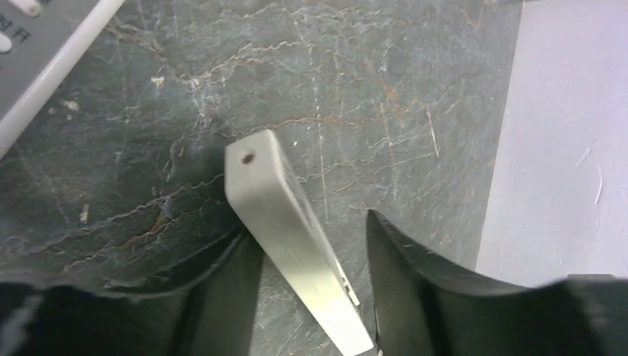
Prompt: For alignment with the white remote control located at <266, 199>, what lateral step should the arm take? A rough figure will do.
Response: Left by 15 millimeters

